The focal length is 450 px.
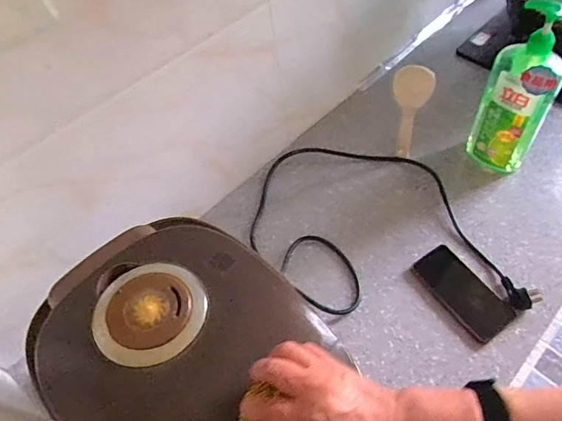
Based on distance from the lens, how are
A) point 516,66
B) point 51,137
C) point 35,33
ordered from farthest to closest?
point 516,66, point 51,137, point 35,33

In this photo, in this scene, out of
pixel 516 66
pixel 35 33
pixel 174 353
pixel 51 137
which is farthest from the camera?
pixel 516 66

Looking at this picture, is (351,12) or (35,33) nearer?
(35,33)

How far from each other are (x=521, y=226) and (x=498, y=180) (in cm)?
10.7

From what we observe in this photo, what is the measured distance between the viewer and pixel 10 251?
59.7 centimetres

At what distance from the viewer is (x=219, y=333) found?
454 millimetres

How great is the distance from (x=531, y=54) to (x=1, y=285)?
2.656ft

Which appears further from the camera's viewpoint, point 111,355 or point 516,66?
point 516,66

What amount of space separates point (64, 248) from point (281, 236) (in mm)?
320

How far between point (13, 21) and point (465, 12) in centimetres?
98.5

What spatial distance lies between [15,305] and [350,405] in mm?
502

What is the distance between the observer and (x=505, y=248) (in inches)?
27.93

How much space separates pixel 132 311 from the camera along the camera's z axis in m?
0.438

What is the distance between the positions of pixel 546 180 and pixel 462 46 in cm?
39.9

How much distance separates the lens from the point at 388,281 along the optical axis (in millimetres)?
700

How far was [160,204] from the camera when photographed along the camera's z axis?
718 mm

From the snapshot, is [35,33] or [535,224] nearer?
[35,33]

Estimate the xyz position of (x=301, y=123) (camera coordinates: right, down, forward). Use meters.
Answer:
(0.046, -0.164, 0.891)

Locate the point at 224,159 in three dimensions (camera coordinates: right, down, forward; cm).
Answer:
(-9.0, -8.2, 78.7)

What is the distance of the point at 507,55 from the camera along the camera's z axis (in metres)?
0.702

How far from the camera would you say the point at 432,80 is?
0.700 metres

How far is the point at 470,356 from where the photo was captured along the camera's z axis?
0.611 meters

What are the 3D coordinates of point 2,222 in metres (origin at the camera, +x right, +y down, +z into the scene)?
(-0.324, 0.018, 0.573)
